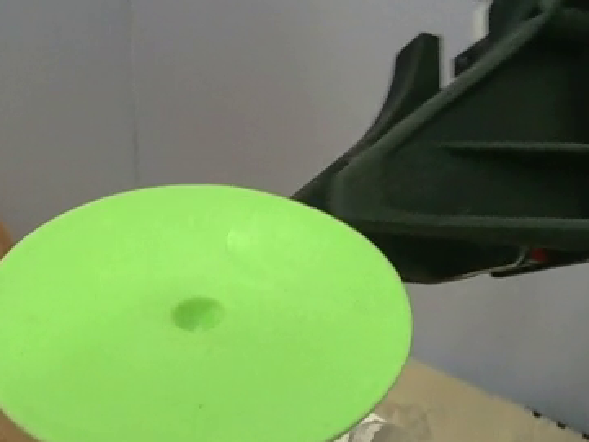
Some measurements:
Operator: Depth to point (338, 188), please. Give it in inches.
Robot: Roughly 6.4 in.
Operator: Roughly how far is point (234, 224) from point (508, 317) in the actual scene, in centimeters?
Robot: Around 71.5 cm.
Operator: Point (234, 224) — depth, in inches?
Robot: Somewhere near 5.0 in.
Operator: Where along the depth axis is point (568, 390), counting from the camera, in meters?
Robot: The depth is 0.780 m.
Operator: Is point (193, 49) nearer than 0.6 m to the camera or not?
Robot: Nope.
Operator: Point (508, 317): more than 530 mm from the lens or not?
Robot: Yep.
